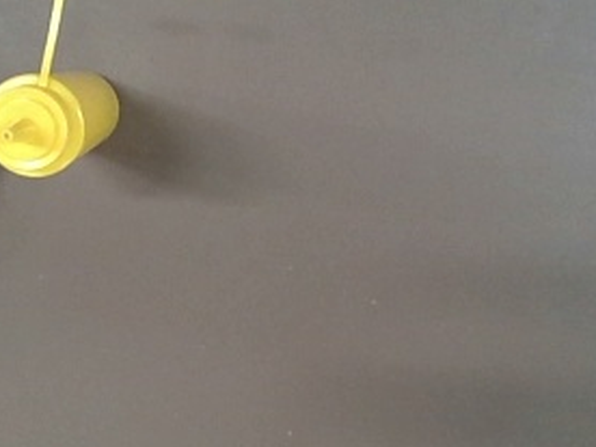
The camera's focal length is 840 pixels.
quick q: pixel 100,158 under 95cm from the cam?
yes

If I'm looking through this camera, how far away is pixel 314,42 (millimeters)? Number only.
511

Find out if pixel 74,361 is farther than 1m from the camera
no

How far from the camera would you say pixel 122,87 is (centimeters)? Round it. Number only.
51

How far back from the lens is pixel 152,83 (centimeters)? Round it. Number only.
51

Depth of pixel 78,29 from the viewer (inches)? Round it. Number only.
20

